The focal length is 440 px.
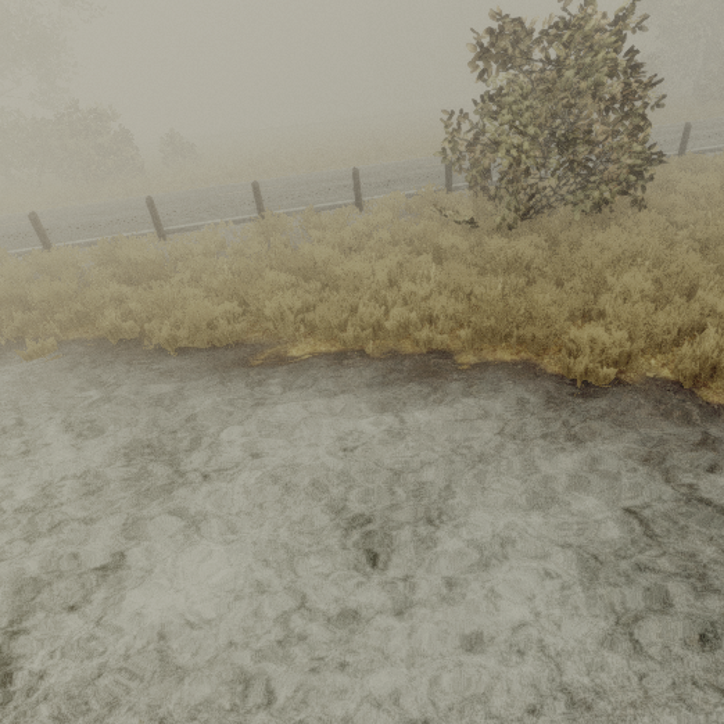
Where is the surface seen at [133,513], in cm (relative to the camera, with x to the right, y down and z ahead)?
(-203, 137, 397)

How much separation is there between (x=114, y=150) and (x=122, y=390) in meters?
22.5

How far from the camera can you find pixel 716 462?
3.59 metres

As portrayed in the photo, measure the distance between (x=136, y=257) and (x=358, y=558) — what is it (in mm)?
7905

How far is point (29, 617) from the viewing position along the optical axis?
127 inches

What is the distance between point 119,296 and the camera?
801 cm

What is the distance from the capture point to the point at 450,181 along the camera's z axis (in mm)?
12464

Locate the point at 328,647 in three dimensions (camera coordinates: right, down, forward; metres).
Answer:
(-0.22, 1.85, 2.78)

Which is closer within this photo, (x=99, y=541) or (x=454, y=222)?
(x=99, y=541)

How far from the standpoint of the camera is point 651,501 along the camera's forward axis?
3.37 m

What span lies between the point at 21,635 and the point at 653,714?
4.09m

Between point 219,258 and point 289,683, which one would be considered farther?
point 219,258

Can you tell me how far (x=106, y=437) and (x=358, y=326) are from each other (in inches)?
128

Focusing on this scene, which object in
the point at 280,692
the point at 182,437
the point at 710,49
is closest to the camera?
the point at 280,692

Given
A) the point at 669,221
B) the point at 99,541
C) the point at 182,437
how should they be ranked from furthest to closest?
the point at 669,221
the point at 182,437
the point at 99,541

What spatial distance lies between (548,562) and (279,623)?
6.38 ft

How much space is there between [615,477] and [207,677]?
3387 mm

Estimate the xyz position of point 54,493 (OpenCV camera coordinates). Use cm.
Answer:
(-297, 128, 435)

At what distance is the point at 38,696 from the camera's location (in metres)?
2.75

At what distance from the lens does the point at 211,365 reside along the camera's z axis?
604 cm

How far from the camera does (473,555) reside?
3190 millimetres

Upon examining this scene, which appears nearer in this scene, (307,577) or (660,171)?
(307,577)

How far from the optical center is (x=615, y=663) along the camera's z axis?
2.46 m
